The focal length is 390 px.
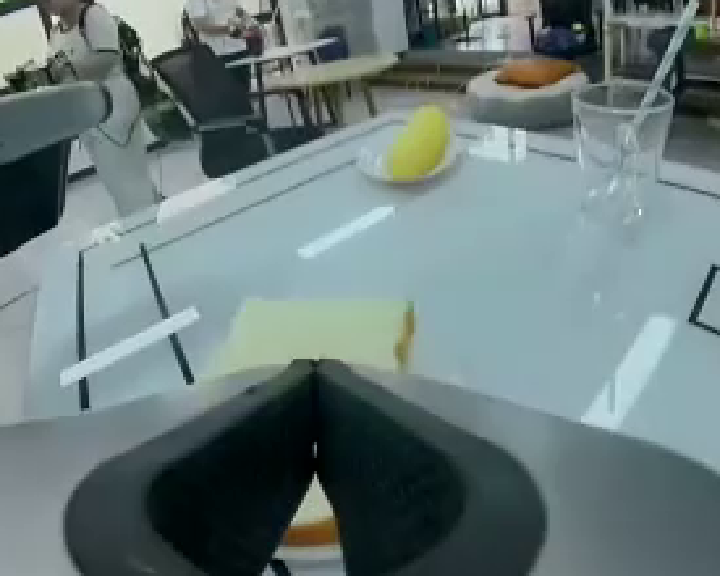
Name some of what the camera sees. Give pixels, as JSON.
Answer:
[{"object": "bread", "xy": [312, 333]}, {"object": "glass", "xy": [624, 137]}]

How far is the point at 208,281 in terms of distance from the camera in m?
0.34

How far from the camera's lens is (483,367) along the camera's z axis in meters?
0.24

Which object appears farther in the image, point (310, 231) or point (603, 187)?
point (310, 231)

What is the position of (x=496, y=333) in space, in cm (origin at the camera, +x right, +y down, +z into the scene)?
(8.6, 3.1, 25.5)

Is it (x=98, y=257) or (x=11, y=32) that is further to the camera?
(x=11, y=32)

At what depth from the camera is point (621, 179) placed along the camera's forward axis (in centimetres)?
28.7

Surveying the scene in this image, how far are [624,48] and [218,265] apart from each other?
2847 mm

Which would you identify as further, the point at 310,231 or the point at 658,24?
the point at 658,24

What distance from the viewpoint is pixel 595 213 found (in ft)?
1.07

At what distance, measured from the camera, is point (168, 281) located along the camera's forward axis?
351 mm

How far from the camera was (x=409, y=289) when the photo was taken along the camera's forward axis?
0.981 feet

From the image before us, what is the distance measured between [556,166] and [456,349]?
0.28 meters

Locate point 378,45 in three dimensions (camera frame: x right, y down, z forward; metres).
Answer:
(0.285, -2.934, 4.225)

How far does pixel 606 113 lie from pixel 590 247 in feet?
0.34

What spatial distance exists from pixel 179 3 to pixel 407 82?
283.4 cm

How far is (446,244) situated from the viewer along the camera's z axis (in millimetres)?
333

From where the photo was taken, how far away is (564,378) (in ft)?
0.72
